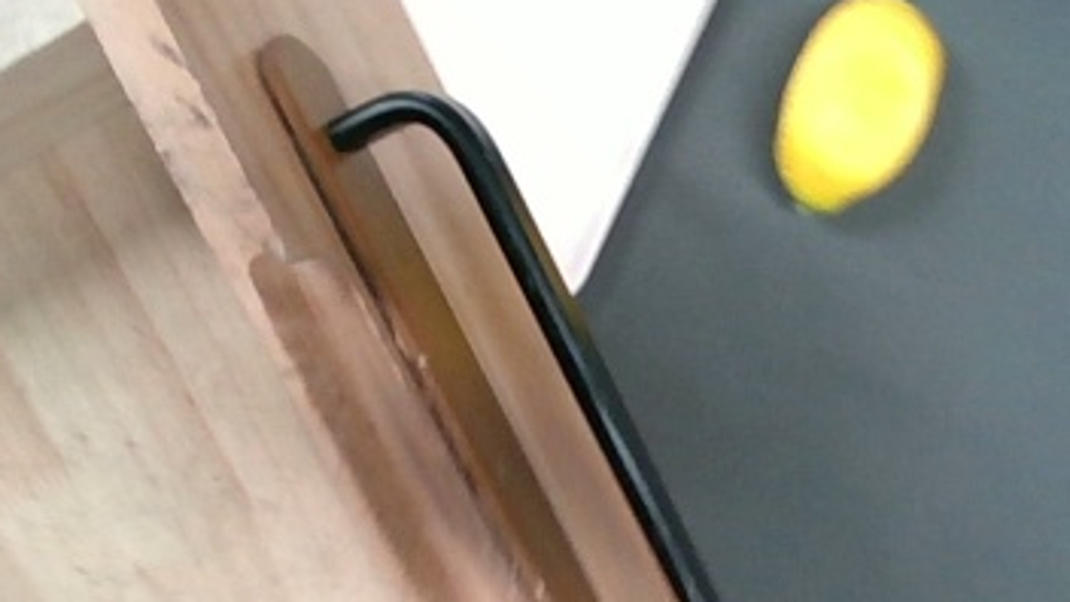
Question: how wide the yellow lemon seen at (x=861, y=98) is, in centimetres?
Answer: 5.6

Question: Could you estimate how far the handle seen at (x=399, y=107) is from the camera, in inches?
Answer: 7.7

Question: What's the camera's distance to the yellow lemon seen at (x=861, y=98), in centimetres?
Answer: 44.3

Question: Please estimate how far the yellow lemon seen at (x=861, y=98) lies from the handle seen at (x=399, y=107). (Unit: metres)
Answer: 0.285

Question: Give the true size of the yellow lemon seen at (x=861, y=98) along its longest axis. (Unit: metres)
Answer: 0.084

